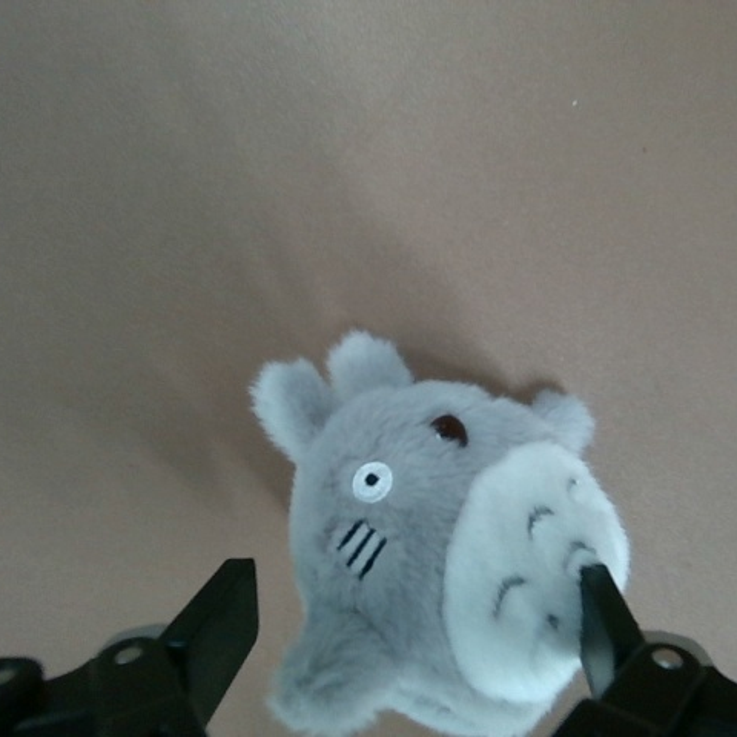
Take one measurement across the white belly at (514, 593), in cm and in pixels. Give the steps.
Physical size: about 5.9 cm
Edge pixels: (467, 679), (585, 467)
Size in pixels = sqrt((585 - 467)^2 + (679 - 467)^2) = 243 px
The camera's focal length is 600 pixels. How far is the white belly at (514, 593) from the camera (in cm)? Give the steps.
Distance from the camera = focal length * physical size / size in pixels = 600 * 5.9 / 243 = 14.6 cm
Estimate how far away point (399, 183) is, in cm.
17.7
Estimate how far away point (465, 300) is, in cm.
18.4
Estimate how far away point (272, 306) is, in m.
0.179
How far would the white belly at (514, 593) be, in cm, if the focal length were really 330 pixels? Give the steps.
Distance from the camera = focal length * physical size / size in pixels = 330 * 5.9 / 243 = 8.0 cm
